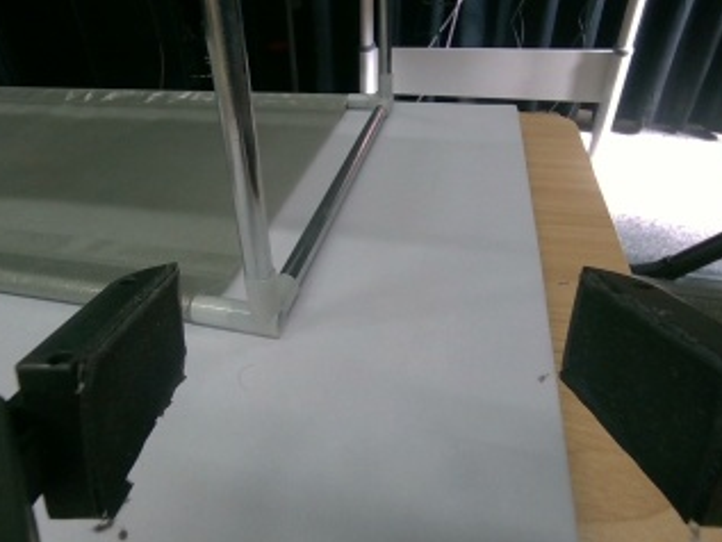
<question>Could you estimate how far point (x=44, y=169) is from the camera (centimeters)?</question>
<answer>I'd estimate 31.2 cm.</answer>
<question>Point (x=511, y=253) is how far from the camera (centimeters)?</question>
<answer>23.1 cm, roughly.</answer>
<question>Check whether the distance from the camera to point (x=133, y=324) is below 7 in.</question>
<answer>yes</answer>
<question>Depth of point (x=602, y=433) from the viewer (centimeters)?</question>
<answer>The depth is 15.7 cm.</answer>
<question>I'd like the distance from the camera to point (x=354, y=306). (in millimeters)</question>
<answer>About 202 mm.</answer>
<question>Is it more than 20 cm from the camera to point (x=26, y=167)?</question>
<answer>yes</answer>
